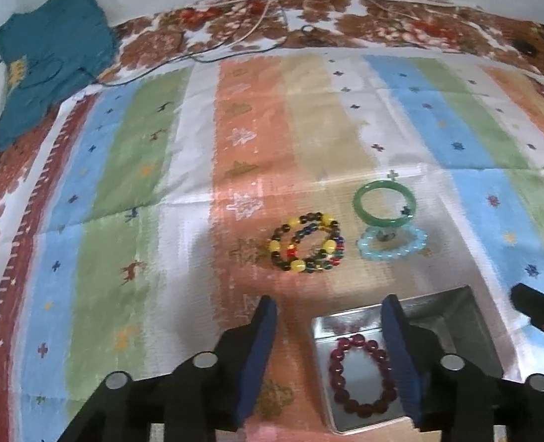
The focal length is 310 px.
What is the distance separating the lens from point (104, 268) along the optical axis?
1.071 ft

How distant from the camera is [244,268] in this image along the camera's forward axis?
1.030 feet

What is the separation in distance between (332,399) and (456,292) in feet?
0.462

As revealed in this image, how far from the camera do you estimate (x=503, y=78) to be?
57.0 centimetres

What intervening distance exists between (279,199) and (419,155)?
8.32 inches

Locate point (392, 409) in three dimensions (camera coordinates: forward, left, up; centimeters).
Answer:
(21.4, -9.7, -16.5)

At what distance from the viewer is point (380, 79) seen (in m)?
0.532

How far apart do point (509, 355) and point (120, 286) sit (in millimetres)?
419

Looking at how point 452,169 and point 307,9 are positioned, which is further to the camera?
point 307,9

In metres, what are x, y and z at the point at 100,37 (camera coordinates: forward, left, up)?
(0.671, 0.525, 0.521)

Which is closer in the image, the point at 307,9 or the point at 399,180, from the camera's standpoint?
the point at 399,180

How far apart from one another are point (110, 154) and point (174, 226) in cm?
21.8

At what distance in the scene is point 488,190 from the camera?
0.351 m

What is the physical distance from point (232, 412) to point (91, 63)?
34.76 inches

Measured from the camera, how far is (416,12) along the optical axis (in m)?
0.706

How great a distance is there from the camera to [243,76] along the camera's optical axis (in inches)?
21.65

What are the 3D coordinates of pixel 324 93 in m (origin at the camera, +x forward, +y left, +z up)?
(0.502, -0.085, 0.225)

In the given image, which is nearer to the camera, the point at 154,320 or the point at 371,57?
the point at 154,320

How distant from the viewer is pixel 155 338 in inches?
10.63

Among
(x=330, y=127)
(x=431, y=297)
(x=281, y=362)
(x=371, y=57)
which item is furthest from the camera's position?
(x=371, y=57)

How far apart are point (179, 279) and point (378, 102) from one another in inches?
16.62

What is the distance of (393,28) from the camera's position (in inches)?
27.02

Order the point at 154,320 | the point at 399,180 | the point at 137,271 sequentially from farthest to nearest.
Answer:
the point at 399,180 → the point at 137,271 → the point at 154,320
